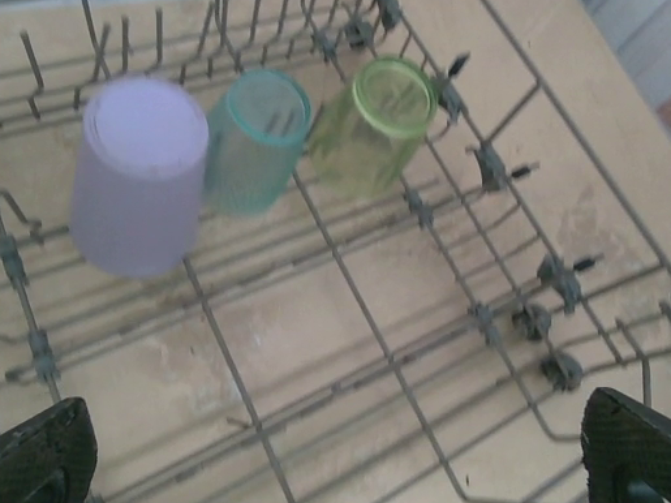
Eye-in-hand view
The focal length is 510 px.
1. Distance of the spot at (138, 418) from the lens?
1) 14 in
2) 10 in
1) 14 in
2. Say which is nearer to the lens: the spot at (399, 115) or the spot at (494, 392).
1) the spot at (399, 115)
2) the spot at (494, 392)
1) the spot at (399, 115)
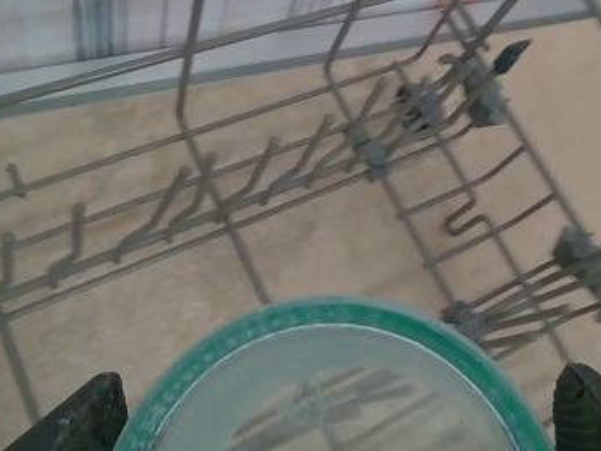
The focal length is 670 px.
3. Distance of the spot at (553, 159) from the lens?
1) 18 in
2) 12 in
3) 26 in
1) 18 in
4. Say which is nearer to the lens: the spot at (531, 95) or the spot at (55, 295).
1) the spot at (55, 295)
2) the spot at (531, 95)
1) the spot at (55, 295)
